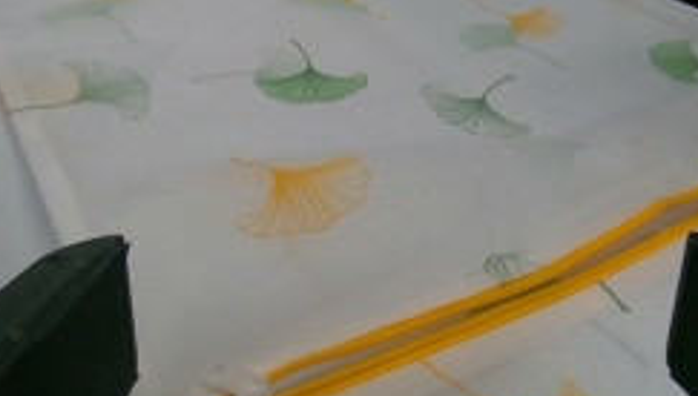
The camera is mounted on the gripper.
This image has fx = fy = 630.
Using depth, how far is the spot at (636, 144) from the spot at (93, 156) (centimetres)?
22.7 cm
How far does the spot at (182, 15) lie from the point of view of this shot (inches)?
13.1 in
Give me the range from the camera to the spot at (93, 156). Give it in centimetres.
23.3 cm
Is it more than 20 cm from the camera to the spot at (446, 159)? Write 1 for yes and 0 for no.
1
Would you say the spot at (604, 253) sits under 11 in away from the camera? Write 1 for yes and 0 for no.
1
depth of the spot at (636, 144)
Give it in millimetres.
278 mm
